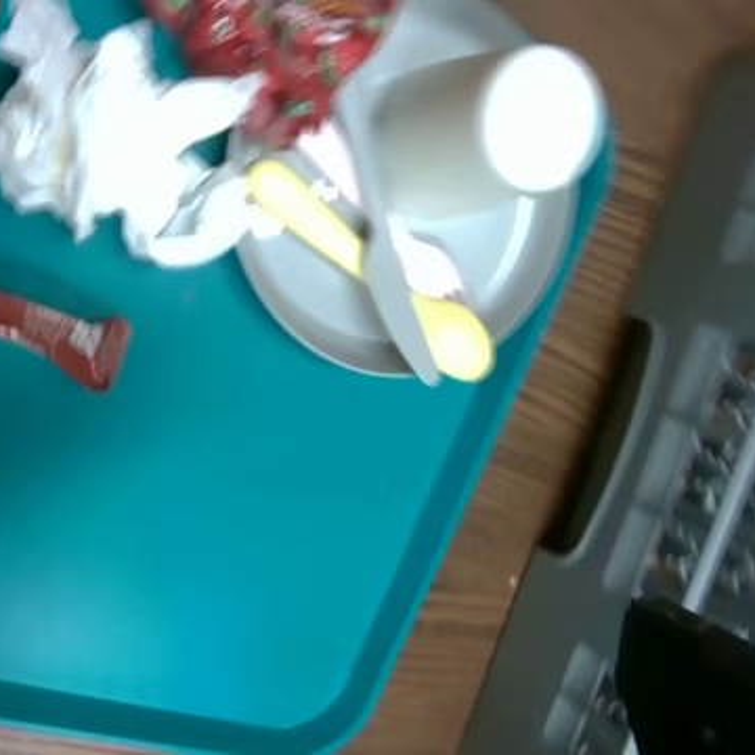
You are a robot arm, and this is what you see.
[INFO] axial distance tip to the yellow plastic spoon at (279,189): 9.9 inches.
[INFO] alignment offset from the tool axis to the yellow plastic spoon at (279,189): Left 0.3 inches; up 0.5 inches.
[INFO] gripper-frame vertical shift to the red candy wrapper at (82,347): Down 1.9 inches.
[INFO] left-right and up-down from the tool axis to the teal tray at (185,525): Left 2.3 inches; down 5.9 inches.
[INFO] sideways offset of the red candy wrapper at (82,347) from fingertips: Left 3.7 inches.
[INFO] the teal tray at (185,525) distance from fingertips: 10.4 inches.
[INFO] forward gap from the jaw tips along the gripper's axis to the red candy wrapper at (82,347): 8.1 inches.
